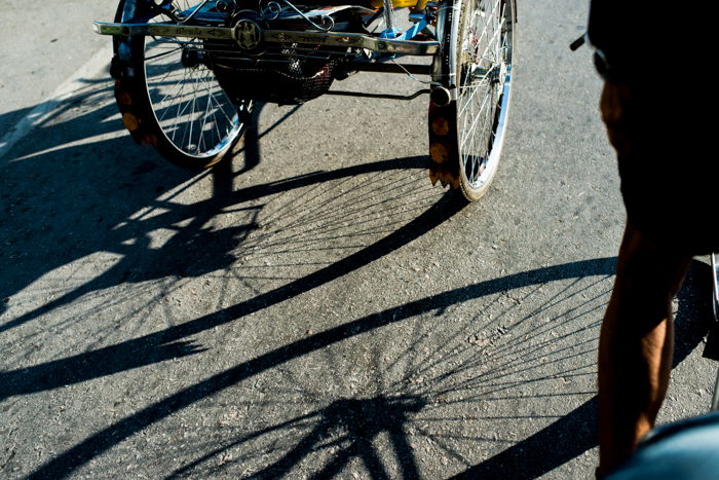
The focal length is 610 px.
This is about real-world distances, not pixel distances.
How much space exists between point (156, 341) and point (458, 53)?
1.79 metres

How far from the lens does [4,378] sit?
2.56 metres

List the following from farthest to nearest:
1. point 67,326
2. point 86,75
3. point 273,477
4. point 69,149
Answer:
point 86,75 > point 69,149 > point 67,326 > point 273,477

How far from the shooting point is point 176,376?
251 cm

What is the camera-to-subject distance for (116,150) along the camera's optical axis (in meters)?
3.84

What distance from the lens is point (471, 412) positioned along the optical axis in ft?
7.49

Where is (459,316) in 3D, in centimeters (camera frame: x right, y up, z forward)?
(44, -33, 266)

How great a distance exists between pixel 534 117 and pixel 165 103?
8.03 feet

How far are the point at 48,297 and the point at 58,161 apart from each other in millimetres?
1225

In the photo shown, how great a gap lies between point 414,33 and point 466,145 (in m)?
1.09

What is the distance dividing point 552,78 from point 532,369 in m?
2.50

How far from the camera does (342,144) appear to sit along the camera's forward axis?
375 cm

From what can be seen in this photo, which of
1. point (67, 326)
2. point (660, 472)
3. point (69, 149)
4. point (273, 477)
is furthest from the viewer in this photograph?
point (69, 149)

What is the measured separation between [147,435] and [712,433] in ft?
6.47

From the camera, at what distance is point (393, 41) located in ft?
7.94

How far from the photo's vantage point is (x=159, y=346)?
8.66 ft

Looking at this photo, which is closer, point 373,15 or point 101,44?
point 373,15

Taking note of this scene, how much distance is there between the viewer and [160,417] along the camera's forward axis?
7.73 ft

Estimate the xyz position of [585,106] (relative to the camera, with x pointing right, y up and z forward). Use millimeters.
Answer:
(1456, 858, 3904)

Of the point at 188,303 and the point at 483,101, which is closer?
the point at 188,303

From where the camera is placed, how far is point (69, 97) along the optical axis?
4453 mm

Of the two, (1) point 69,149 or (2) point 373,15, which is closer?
(2) point 373,15

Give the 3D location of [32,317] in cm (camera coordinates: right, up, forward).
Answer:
(-152, -36, 283)
